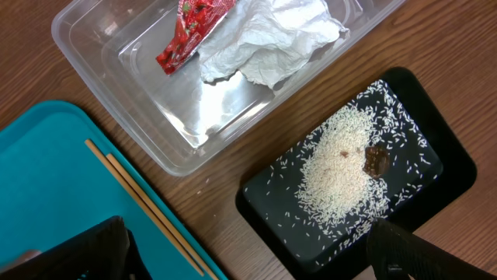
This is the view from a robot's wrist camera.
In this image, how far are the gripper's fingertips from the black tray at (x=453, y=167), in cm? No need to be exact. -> 38 centimeters.
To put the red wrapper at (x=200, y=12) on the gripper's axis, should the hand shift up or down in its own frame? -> Up.
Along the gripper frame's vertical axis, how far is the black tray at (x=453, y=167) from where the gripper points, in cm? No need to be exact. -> Down 11 centimeters.
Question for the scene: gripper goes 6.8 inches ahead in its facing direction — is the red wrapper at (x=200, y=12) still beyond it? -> yes
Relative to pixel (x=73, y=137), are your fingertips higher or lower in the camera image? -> Lower.
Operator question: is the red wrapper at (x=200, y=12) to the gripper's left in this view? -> yes
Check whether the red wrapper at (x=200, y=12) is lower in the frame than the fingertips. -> No.
